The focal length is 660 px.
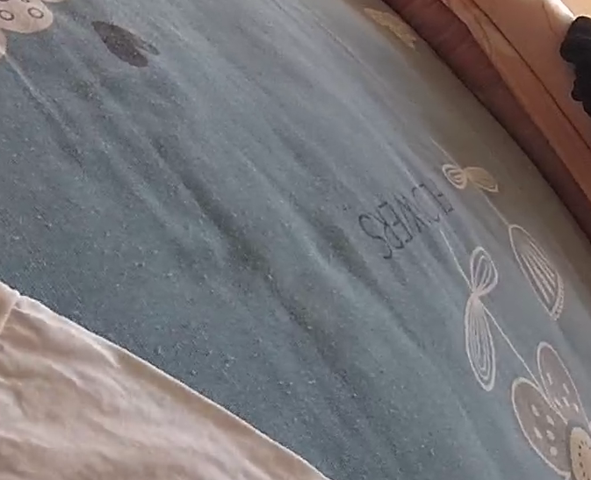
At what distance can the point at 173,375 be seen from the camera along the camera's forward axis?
0.218 meters

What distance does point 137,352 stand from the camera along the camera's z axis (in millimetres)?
215

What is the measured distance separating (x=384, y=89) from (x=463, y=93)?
0.279 m

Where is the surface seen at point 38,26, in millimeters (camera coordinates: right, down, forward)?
(-123, -113, 302)

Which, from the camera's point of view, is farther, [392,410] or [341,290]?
[341,290]

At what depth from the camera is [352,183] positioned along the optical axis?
39.4cm

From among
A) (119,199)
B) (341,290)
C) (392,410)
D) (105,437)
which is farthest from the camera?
(341,290)

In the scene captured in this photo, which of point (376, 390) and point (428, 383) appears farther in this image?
point (428, 383)

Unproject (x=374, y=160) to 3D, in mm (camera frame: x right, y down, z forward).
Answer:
(54, -54, 440)

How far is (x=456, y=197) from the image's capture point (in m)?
0.509

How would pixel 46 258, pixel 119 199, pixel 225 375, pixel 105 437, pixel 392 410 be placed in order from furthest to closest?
pixel 392 410 → pixel 119 199 → pixel 225 375 → pixel 46 258 → pixel 105 437

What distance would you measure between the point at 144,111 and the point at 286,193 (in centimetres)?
8.4

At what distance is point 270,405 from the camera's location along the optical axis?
0.239 m

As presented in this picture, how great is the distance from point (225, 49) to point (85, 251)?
227 mm

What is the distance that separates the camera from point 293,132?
0.391 metres

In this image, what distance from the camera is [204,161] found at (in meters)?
0.311

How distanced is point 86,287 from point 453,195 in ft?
1.156

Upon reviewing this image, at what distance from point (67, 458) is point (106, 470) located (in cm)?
1.3

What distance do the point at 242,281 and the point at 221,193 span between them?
0.157ft

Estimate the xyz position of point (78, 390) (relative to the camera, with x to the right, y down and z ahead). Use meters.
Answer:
(-0.065, 0.045, 0.185)

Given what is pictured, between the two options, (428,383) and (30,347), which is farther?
(428,383)

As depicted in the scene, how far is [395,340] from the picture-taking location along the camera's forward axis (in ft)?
1.051

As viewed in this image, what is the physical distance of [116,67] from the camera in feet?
1.047
